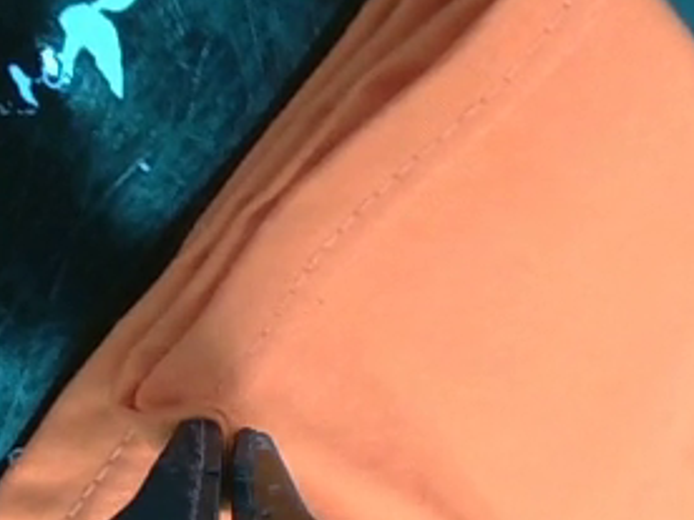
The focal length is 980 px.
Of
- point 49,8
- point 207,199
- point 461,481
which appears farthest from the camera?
point 461,481

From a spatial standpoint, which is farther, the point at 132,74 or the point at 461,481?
the point at 461,481

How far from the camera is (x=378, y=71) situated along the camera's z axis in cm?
14.0

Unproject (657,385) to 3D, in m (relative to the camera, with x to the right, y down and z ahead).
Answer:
(0.063, 0.026, 0.207)

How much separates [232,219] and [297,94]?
21mm

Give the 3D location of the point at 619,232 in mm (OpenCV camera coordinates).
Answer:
(47, -5, 179)

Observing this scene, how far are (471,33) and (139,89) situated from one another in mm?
46

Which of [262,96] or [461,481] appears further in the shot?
[461,481]

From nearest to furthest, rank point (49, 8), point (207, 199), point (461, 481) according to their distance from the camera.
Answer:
point (49, 8) → point (207, 199) → point (461, 481)

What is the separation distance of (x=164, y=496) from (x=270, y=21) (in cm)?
6.7

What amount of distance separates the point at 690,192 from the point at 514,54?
56 millimetres

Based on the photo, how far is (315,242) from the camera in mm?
146

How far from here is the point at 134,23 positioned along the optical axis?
129mm

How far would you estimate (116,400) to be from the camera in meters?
0.15

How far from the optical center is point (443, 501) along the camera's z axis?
0.19m

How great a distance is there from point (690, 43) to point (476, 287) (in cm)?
5.1

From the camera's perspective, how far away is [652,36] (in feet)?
0.52

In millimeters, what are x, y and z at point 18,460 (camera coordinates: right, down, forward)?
(-53, 32, 151)

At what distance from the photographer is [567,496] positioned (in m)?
0.21

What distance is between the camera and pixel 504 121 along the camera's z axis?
0.15 m

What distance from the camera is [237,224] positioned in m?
0.14

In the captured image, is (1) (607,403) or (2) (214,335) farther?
(1) (607,403)

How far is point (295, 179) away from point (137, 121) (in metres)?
0.02
